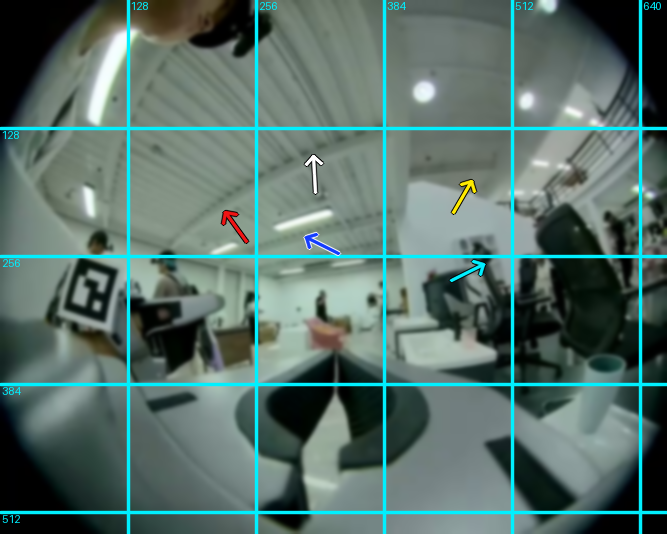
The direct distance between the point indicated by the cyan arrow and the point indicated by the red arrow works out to 3.55 m.
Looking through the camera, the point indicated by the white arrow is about 1.67 m away.
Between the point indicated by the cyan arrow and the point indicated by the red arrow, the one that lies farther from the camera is the point indicated by the red arrow.
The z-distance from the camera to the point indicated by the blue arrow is 3.82 m.
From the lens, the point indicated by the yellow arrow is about 5.54 m away.
